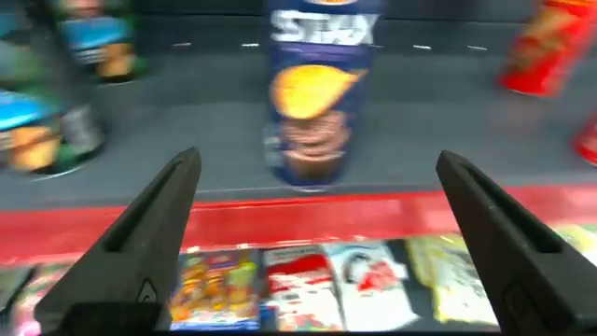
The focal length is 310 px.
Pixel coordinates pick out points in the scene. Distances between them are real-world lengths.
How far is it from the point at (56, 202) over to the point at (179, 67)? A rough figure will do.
About 24 centimetres apart.
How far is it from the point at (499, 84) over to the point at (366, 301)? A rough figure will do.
About 42 centimetres apart.
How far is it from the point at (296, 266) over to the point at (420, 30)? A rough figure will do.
About 46 centimetres apart.
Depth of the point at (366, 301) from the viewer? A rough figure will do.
About 57 centimetres.
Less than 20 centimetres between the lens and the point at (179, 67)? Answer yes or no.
no
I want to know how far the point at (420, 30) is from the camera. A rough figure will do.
Its depth is about 46 centimetres.
